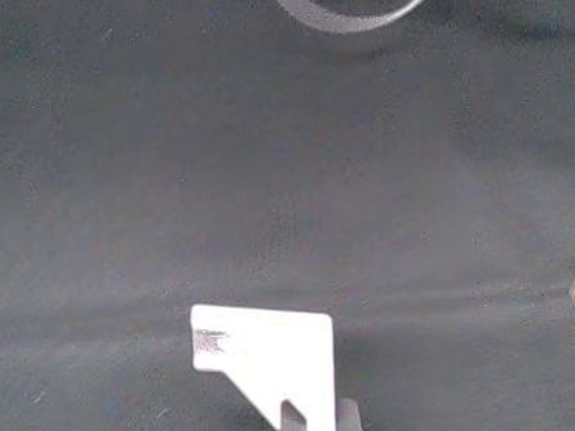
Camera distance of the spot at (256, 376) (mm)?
156 mm or so.

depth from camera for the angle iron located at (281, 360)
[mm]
Approximately 153 mm.

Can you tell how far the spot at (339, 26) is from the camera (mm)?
Depth: 327 mm.

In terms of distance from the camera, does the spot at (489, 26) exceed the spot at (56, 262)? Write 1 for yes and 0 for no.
1

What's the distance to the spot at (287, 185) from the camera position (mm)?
I'd say 266 mm.

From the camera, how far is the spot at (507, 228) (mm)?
The camera is 262 mm from the spot at (507, 228).

